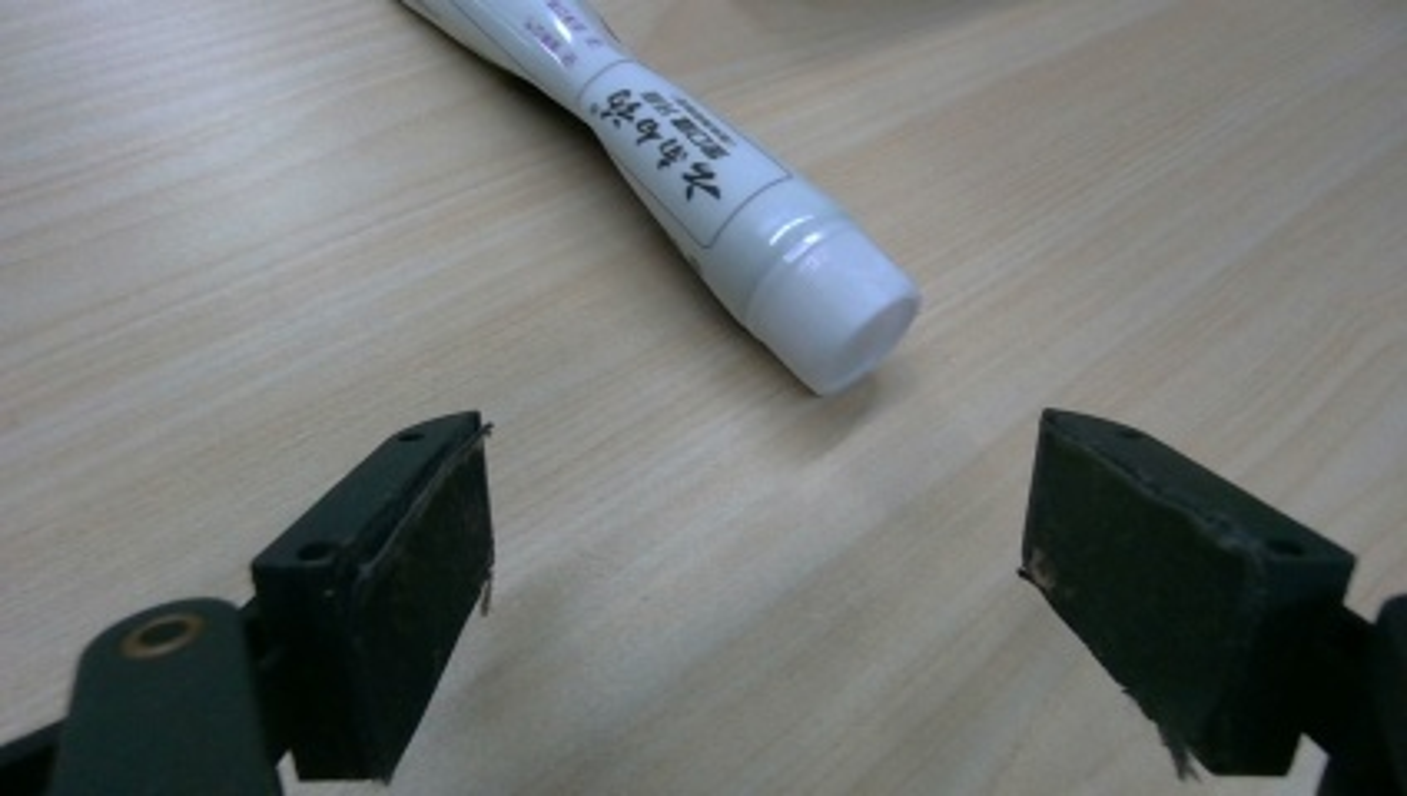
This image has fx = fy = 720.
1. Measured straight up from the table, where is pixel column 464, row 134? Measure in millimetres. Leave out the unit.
0
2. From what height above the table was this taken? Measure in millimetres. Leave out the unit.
119
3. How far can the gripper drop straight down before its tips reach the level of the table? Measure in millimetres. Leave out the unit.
21
